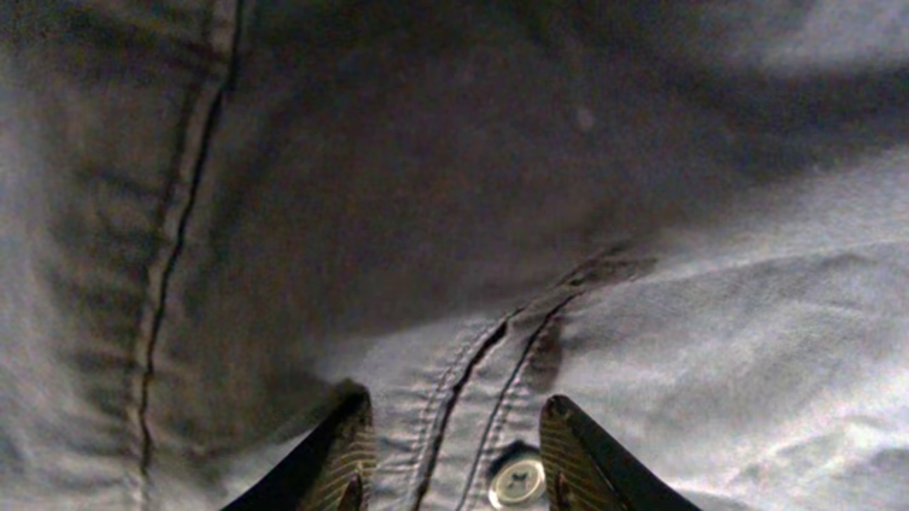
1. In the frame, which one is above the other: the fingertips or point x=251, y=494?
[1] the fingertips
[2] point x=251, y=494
1
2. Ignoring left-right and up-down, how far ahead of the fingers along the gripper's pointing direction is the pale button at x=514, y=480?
0.009 m
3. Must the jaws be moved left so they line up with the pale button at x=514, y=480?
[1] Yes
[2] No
2
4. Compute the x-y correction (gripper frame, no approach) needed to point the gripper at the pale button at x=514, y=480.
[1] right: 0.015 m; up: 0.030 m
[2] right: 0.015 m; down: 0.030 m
2
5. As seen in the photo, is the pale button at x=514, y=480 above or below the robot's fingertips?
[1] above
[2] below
2
